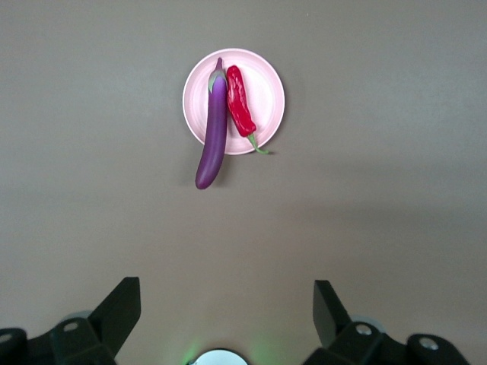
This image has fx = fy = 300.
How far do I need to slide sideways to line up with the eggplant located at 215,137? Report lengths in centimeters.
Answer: 4.6 left
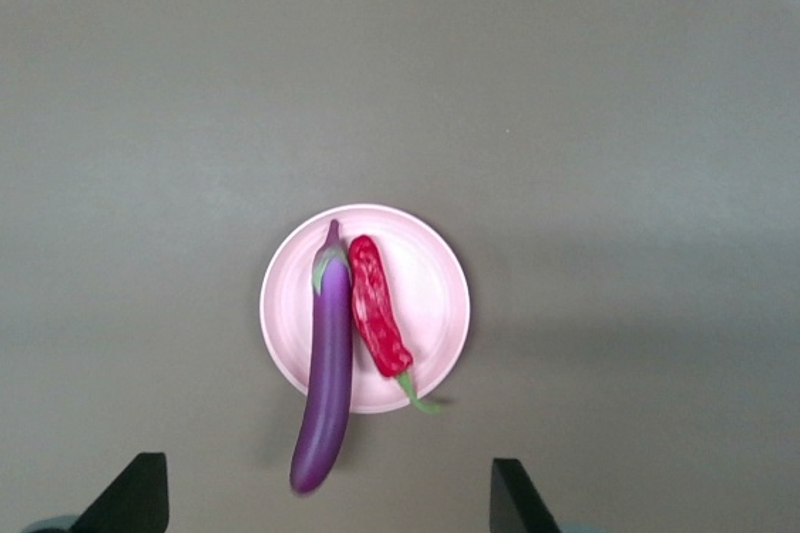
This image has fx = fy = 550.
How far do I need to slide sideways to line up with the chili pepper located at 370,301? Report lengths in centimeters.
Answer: 1.5 right
